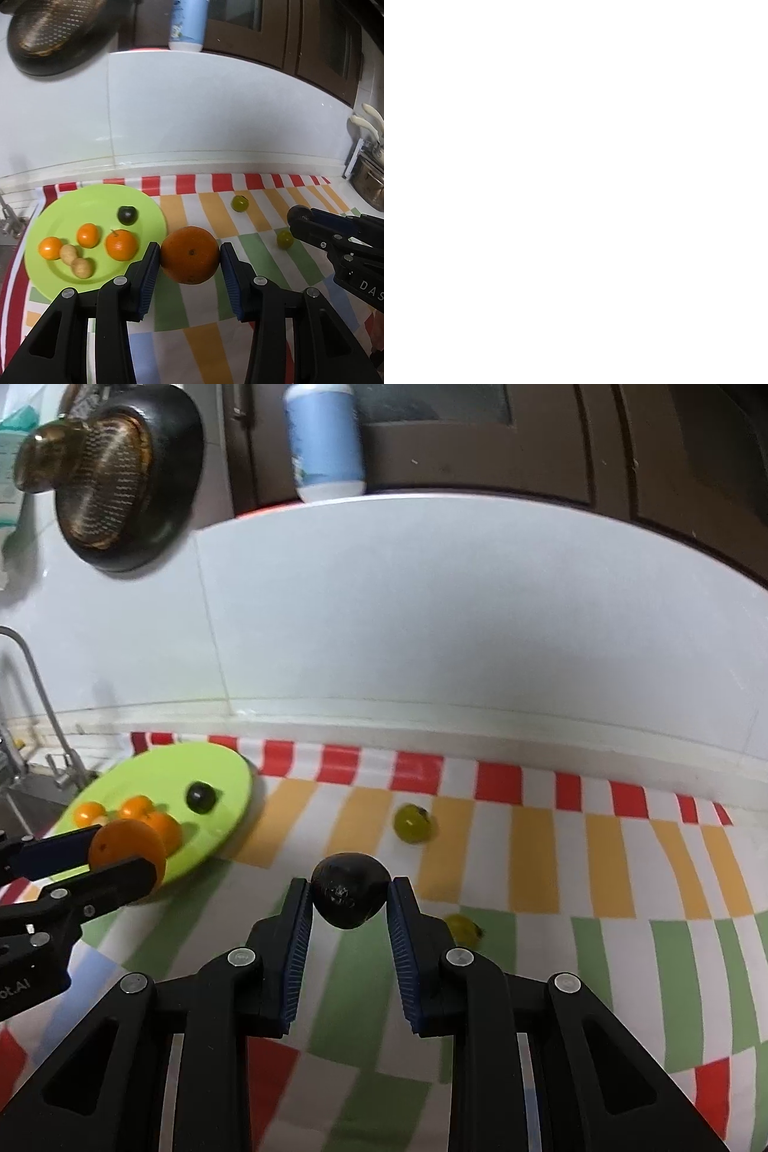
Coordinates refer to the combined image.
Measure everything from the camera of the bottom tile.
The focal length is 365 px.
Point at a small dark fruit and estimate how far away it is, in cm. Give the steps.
Position in the image: (350, 890)
Edges: (320, 915), (376, 859)
Span in pixels = √((376 − 320)² + (915 − 859)²) = 79 px
Physical span ≈ 2.7 cm
Depth = focal length × physical span / span in pixels = 365 × 2.7 / 79 = 12.5 cm
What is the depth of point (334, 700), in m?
0.338
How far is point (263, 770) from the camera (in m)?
0.359
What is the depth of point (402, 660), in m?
0.296
